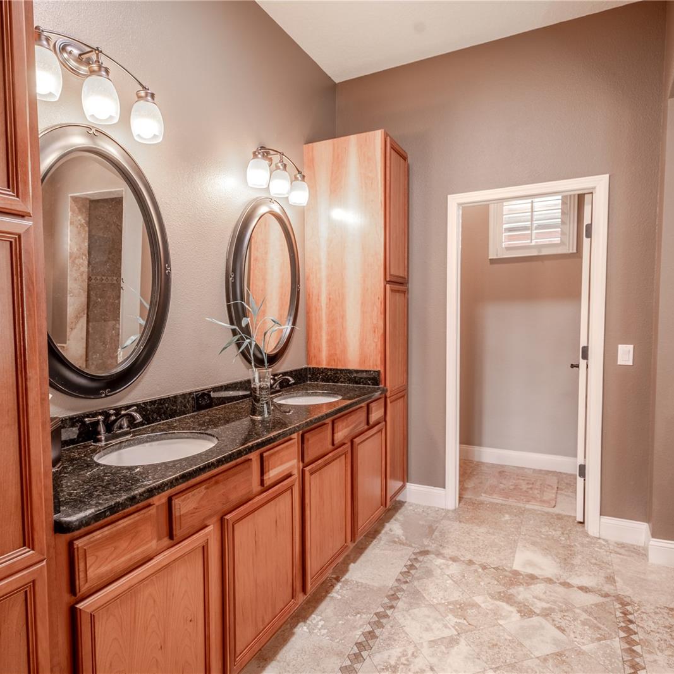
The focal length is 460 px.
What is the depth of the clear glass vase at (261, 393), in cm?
200.6
